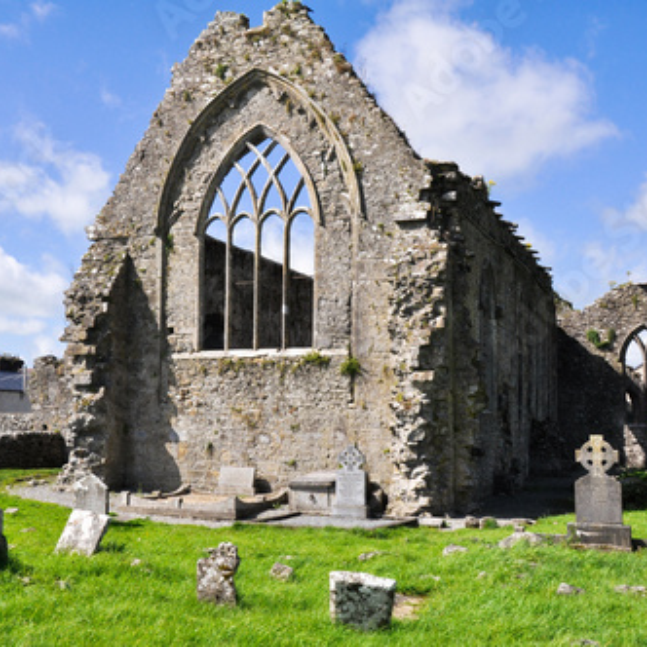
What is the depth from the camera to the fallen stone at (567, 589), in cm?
749.8
